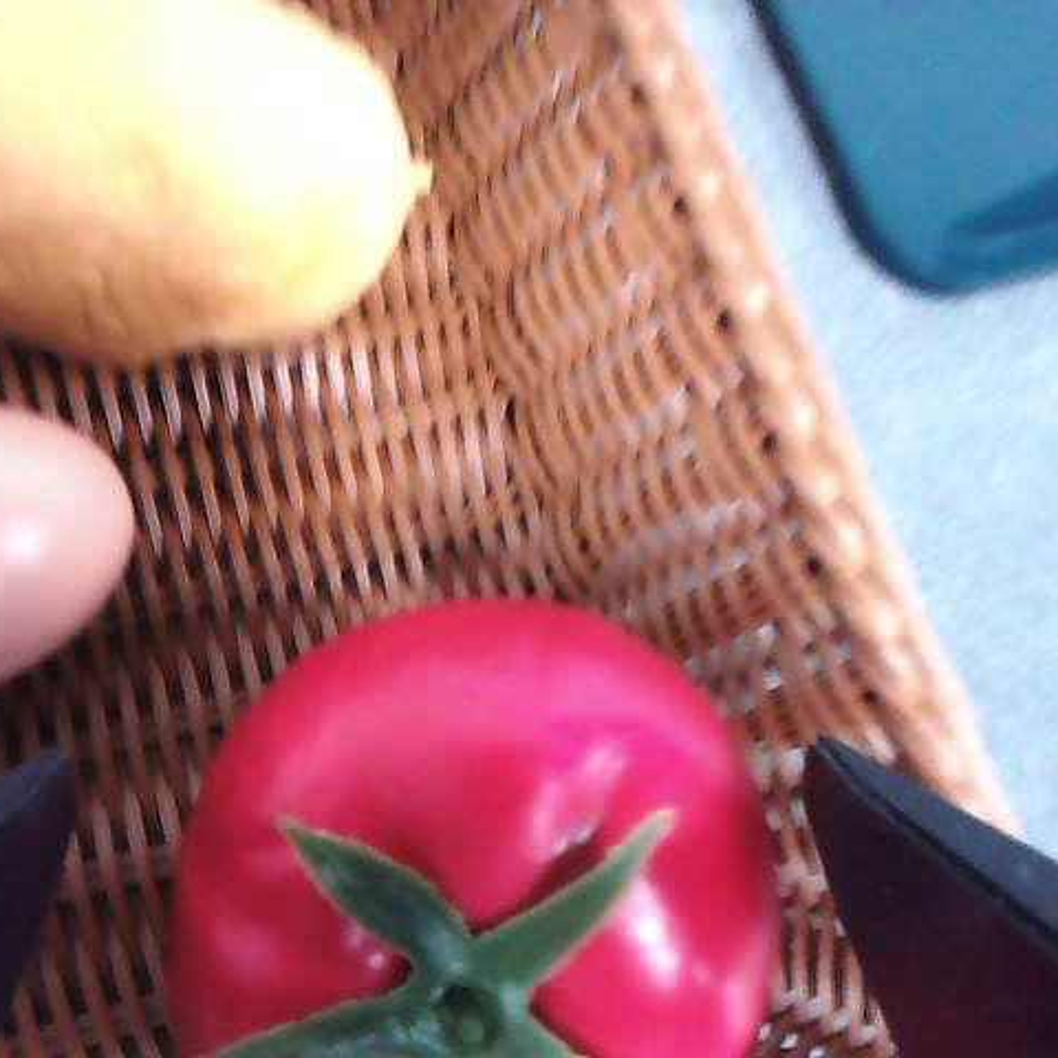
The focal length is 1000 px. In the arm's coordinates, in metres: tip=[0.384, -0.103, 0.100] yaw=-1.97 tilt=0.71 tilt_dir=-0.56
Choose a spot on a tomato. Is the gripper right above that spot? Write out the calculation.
Tomato: pixel (483, 827)
Going straight down, the gripper lands at: (452, 770)
Offset right in the picture ≈ 0.002 m
Offset up in the picture ≈ -0.008 m
Picture right, in the arm's axes = (cos(yaw), sin(yaw)) = (cos(-1.97), sin(-1.97)) = (-0.389, -0.921)
Picture up, in the arm's axes = (-sin(yaw), cos(yaw)) = (0.921, -0.389)
Move = offset right * picture right + offset up * picture up = 0.002 * (-0.389, -0.921) + (-0.008) * (0.921, -0.389) = (-0.008, 0.001) m
New position = tip + move = (0.384, -0.103) + (-0.008, 0.001) = (0.376, -0.102) m
Distance to move = sqrt((-0.008)^2 + 0.001^2) = 0.008 m
Lined up (within 0.02 m)? 0.008 < 0.02, so yes
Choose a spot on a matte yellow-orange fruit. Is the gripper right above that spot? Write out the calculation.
Matte yellow-orange fruit: pixel (100, 166)
Going straight down, the gripper lands at: (452, 770)
Offset right in the picture ≈ -0.049 m
Offset up in the picture ≈ 0.083 m
Picture right, in the arm's axes = (cos(yaw), sin(yaw)) = (cos(-1.97), sin(-1.97)) = (-0.389, -0.921)
Picture up, in the arm's axes = (-sin(yaw), cos(yaw)) = (0.921, -0.389)
Move = offset right * picture right + offset up * picture up = -0.049 * (-0.389, -0.921) + 0.083 * (0.921, -0.389) = (0.096, 0.013) m
New position = tip + move = (0.384, -0.103) + (0.096, 0.013) = (0.480, -0.090) m
Distance to move = sqrt(0.096^2 + 0.013^2) = 0.097 m
Lined up (within 0.02 m)? 0.097 >= 0.02, so no
